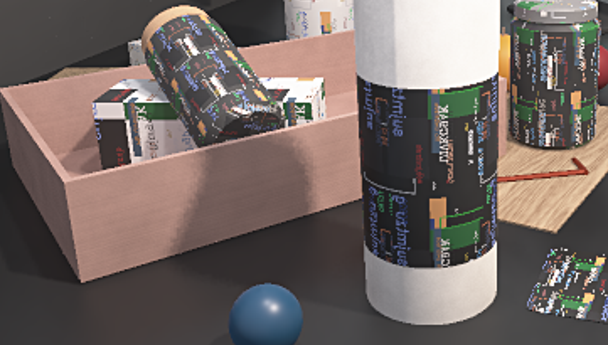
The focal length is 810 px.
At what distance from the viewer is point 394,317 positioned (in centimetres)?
52.4

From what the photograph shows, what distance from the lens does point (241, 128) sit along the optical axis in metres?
0.66

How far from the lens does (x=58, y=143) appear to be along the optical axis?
82.6 cm

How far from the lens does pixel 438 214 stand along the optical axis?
485mm

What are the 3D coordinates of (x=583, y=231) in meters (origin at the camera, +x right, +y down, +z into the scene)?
(0.213, 0.047, 0.606)

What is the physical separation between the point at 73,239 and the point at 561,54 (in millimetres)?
428

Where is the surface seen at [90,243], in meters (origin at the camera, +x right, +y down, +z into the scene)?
(-0.142, 0.047, 0.597)

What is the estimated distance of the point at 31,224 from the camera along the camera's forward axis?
0.70 metres

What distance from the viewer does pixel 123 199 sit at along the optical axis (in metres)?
0.60

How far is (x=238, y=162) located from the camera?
0.63 metres

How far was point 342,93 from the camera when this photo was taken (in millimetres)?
949

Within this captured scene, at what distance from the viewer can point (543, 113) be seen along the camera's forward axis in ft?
2.41

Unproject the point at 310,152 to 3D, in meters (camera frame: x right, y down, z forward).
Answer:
(0.006, -0.016, 0.653)
